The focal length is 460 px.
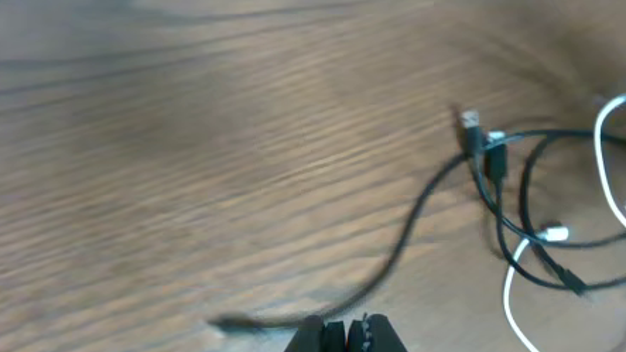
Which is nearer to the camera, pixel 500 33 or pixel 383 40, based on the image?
pixel 383 40

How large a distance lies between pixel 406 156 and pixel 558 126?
0.150 meters

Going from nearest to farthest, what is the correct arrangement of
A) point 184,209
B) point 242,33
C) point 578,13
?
point 184,209
point 242,33
point 578,13

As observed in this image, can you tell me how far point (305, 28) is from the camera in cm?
35.9

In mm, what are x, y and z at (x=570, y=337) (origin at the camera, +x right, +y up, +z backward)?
(198, -124, -337)

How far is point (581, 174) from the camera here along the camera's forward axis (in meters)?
0.377

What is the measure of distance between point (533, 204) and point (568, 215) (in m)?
0.034

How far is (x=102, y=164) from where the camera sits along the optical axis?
0.994ft

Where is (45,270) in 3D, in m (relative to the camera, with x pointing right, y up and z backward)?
(-0.157, -0.056, -0.281)

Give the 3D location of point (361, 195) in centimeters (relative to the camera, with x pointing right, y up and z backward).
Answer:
(3.5, -1.4, -33.2)

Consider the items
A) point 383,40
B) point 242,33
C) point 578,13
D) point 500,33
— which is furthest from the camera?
point 578,13

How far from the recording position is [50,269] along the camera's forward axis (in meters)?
0.281

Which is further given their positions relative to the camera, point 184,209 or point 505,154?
point 505,154

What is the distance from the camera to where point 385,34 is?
0.373 metres

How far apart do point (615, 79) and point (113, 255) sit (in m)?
0.449

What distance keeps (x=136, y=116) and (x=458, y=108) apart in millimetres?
244

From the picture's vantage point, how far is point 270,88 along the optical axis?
1.117 feet

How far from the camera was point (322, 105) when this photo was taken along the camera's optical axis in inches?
13.59

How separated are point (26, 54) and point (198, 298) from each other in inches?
7.69

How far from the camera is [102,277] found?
0.936ft

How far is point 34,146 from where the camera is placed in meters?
0.298

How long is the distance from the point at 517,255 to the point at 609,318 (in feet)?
0.309

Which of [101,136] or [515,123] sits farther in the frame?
[515,123]
